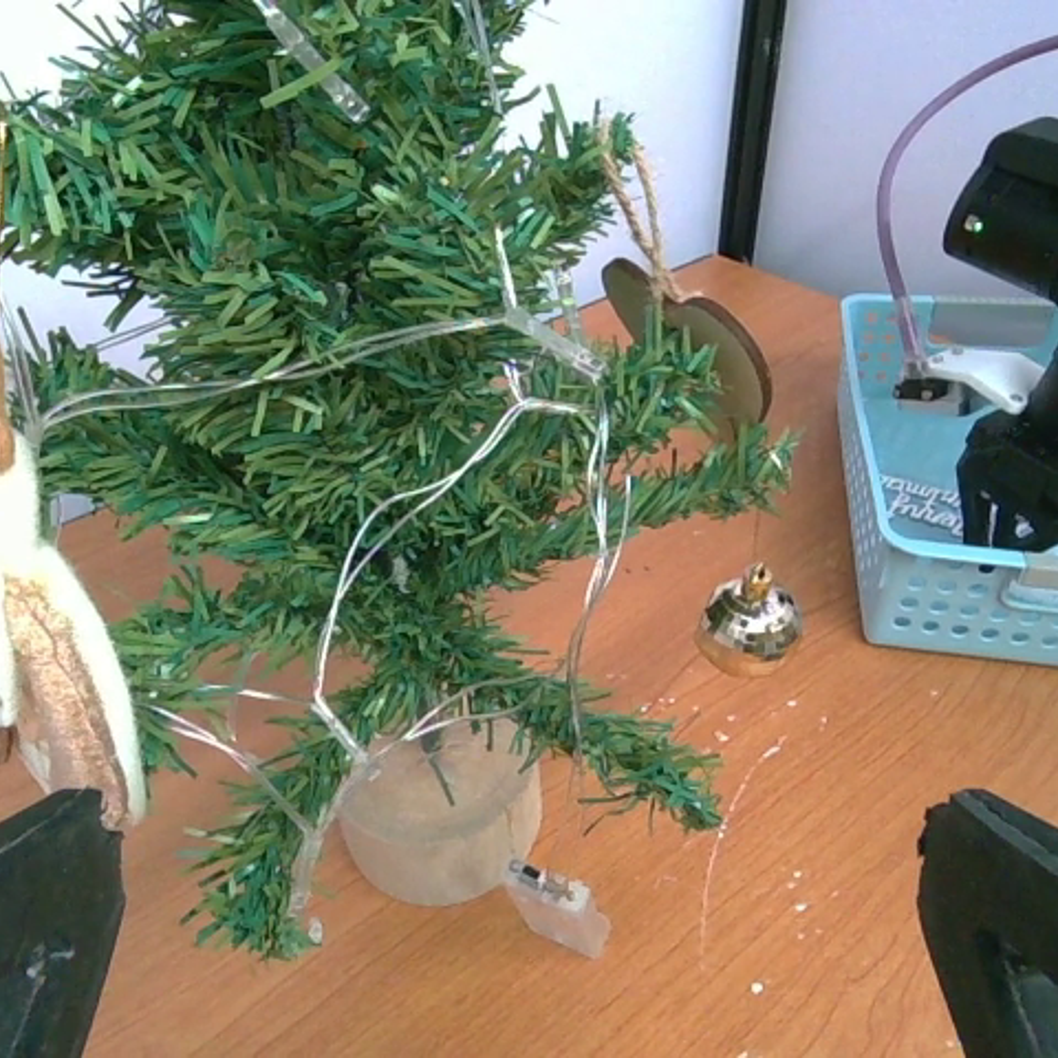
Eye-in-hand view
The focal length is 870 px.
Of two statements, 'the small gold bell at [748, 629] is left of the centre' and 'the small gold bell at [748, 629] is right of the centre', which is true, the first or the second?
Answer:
the second
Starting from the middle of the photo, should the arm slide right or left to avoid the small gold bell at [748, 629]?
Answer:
left
